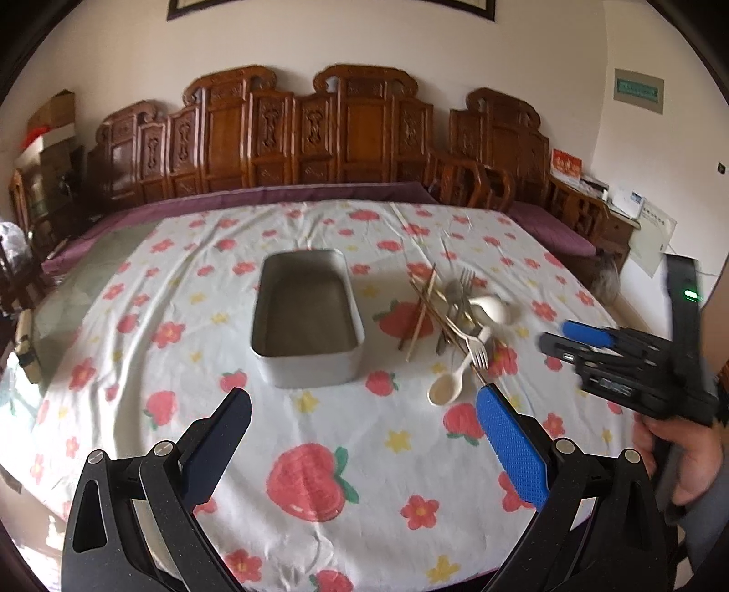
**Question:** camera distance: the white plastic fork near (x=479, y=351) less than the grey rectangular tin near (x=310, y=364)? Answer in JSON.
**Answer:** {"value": false}

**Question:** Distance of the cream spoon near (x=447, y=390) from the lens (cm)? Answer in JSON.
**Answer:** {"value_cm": 30.4}

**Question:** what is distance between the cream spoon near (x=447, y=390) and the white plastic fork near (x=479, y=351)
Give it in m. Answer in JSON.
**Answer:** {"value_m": 0.069}

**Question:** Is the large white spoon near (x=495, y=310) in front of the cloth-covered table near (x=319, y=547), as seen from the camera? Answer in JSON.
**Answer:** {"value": false}

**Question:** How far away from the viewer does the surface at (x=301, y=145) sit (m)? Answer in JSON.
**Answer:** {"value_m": 1.164}

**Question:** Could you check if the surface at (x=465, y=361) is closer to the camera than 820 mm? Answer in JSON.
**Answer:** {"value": true}

